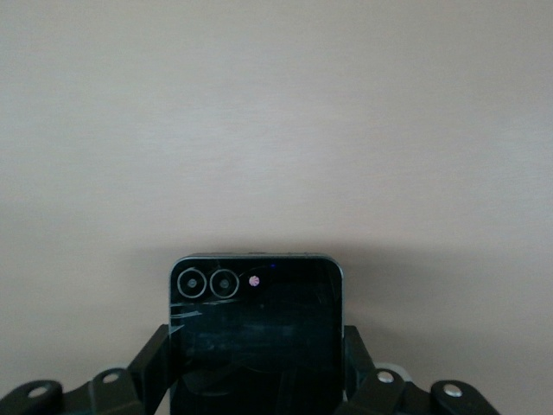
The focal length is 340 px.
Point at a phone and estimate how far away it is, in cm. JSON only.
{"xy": [256, 319], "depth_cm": 13.4}
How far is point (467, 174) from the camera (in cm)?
18.7
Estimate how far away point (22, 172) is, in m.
0.191
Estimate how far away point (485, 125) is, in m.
0.185
